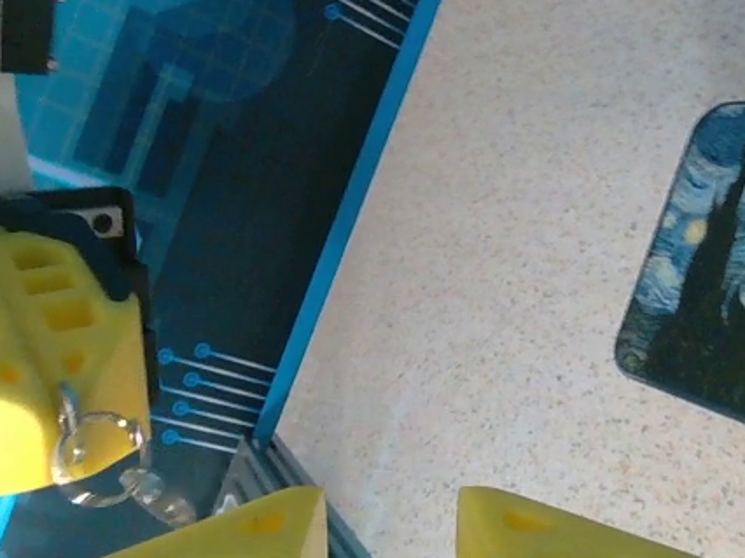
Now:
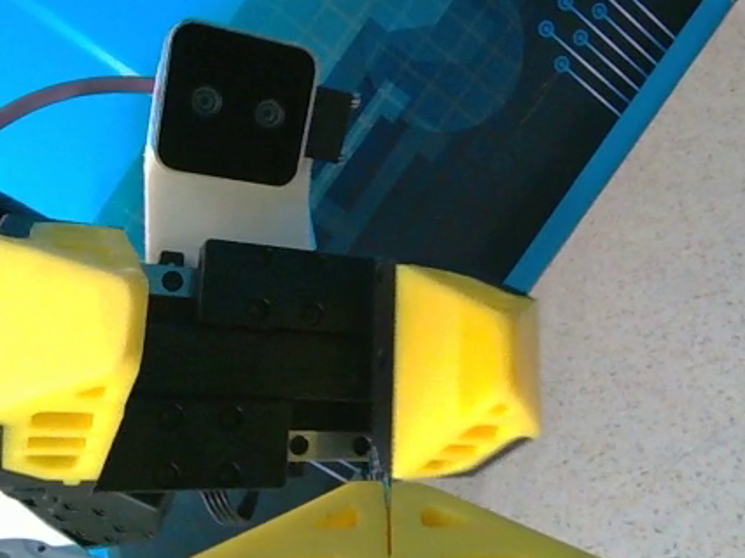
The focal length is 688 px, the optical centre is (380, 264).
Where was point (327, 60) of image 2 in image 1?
[100, 54]
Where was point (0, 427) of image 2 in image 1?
moved
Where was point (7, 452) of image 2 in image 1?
moved
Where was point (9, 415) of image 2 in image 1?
moved
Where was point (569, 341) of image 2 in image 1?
[388, 268]
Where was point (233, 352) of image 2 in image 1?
moved
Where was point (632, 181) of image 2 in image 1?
[415, 108]
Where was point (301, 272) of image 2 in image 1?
moved
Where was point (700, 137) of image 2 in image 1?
[460, 55]
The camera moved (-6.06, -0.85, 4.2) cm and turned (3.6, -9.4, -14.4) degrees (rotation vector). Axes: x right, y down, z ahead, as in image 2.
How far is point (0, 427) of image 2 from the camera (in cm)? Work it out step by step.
In image 1: it moved, so can't triangulate
Depth ≈ 11.8 cm
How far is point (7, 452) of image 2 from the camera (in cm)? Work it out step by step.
In image 1: it moved, so can't triangulate
Depth ≈ 12.8 cm
